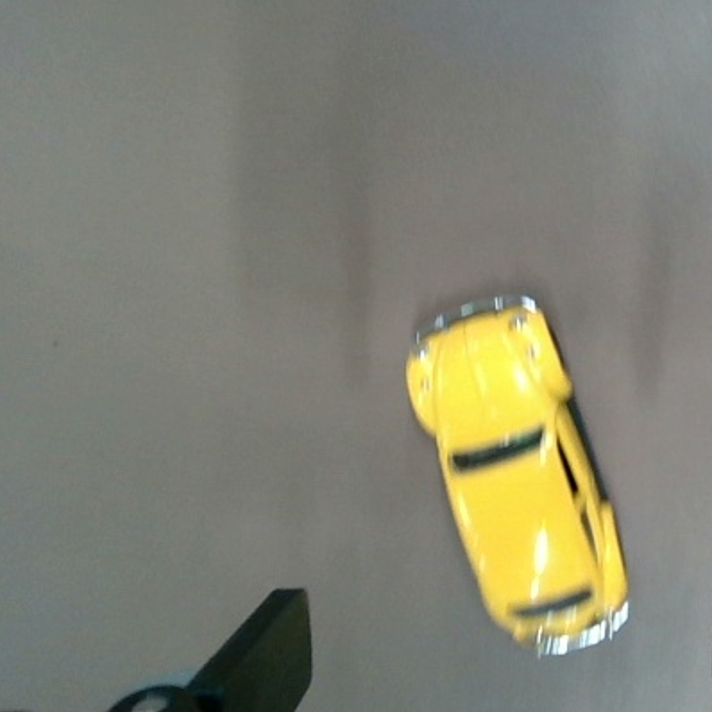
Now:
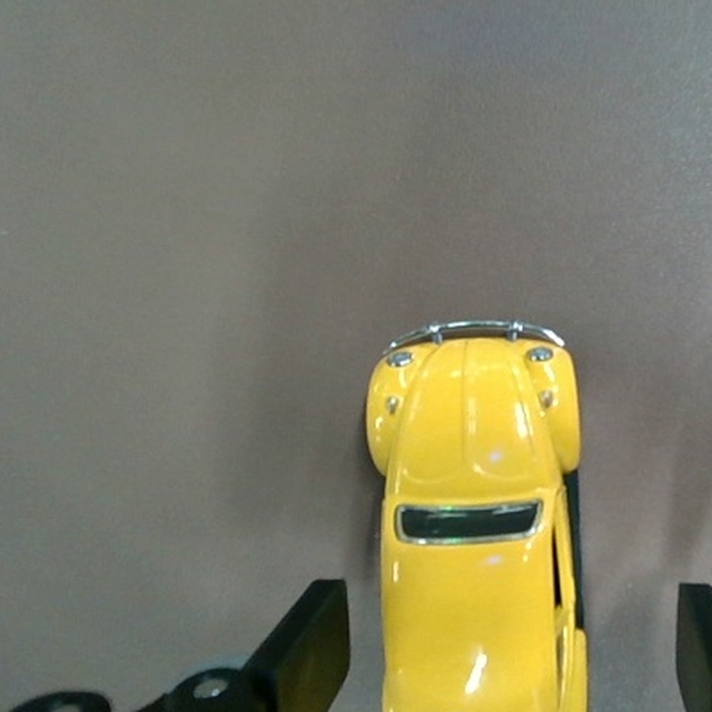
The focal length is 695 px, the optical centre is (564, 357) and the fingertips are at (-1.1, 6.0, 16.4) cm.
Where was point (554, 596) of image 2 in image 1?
[569, 485]
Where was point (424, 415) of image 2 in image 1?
[449, 388]
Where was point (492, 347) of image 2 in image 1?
[484, 324]
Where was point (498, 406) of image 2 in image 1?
[498, 369]
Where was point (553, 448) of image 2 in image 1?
[544, 384]
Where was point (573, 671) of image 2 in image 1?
[602, 531]
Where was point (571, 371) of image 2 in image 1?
[544, 325]
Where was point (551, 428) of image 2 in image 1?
[539, 371]
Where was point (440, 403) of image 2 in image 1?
[458, 377]
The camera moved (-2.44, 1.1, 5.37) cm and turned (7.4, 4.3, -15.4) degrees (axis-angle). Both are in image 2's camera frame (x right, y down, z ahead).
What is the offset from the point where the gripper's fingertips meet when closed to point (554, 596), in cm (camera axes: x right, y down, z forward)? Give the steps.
In image 1: (569, 485)
Lens distortion: small
Corrected for the turn = (569, 485) rotated by (-7.4, -4.3, 15.4) degrees = (469, 570)
Disparity in x = 469 - 554 = -85 px
Pixels from centre = 469 - 564 = -95 px
Depth = (focal length × move right - pixels from centre × move ahead) / disparity = (695 × (-2.44) - (-95) × 5.37) / (-85) = (-1695.8 - (-510.15)) / (-85) = -1185.65 / (-85) = 13.9 cm
Right of the camera = (x - centre x) × depth / focal length = (554 - 564) × 13.9 / 695 = -0.2 cm
Down from the camera = (y - centre y) × depth / focal length = (596 - 357) × 13.9 / 695 = 4.8 cm
From the fingertips = (right, down, depth) - fingertips = (-0.2, 4.8, 13.9) - (-1.1, 6.0, 16.4) = (0.9, -1.2, -2.5) cm
Is that point where the fingertips would close? maybe
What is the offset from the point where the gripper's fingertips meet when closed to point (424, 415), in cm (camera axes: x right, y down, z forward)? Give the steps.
In image 1: (449, 388)
Lens distortion: small
Corrected for the turn = (449, 388) rotated by (-7.4, -4.3, 15.4) degrees = (377, 439)
Disparity in x = 377 - 424 = -47 px
Pixels from centre = 377 - 564 = -187 px
Depth = (focal length × move right - pixels from centre × move ahead) / disparity = (695 × (-2.44) - (-187) × 5.37) / (-47) = (-1695.8 - (-1004.19)) / (-47) = -691.61 / (-47) = 14.7 cm
Right of the camera = (x - centre x) × depth / focal length = (424 - 564) × 14.7 / 695 = -3.0 cm
Down from the camera = (y - centre y) × depth / focal length = (415 - 357) × 14.7 / 695 = 1.2 cm
From the fingertips = (right, down, depth) - fingertips = (-3.0, 1.2, 14.7) - (-1.1, 6.0, 16.4) = (-1.9, -4.8, -1.7) cm
Is that point where the fingertips would close? no
